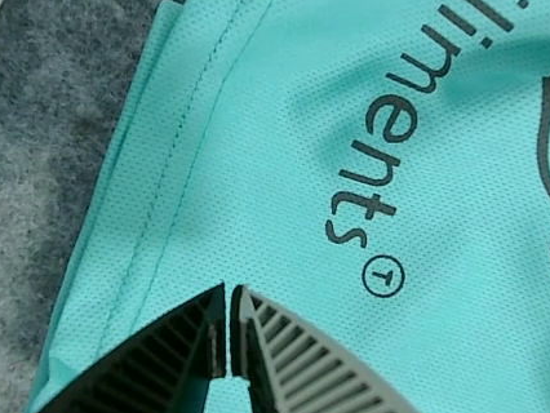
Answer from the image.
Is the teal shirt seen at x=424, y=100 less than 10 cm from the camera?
No.

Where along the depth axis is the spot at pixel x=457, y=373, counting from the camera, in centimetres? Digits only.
16.1

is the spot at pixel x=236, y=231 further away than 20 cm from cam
No.

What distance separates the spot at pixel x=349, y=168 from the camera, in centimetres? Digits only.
15.2

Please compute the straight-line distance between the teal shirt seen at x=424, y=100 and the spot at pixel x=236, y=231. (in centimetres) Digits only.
5.8

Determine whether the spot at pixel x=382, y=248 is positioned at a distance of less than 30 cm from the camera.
Yes.

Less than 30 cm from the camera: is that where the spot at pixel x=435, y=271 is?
Yes.

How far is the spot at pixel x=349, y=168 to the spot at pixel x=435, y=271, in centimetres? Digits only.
3.6

